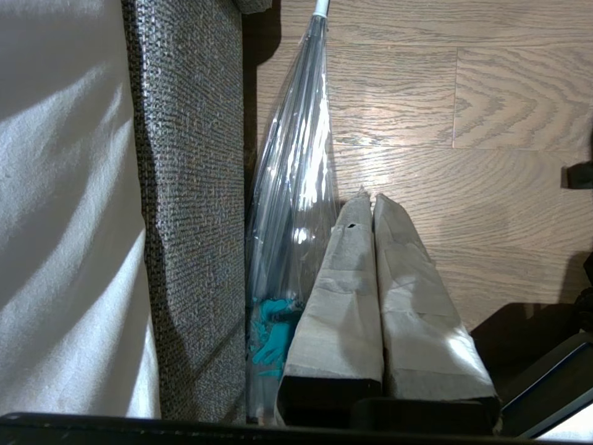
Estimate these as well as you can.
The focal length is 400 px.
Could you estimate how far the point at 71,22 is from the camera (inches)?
Close to 7.0 in.

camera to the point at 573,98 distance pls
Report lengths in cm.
The depth is 49.9 cm.

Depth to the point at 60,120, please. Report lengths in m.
Around 0.171 m.

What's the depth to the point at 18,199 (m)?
Approximately 0.149 m.

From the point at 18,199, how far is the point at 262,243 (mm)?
Around 360 mm, point to point.

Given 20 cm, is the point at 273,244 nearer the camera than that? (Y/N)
N

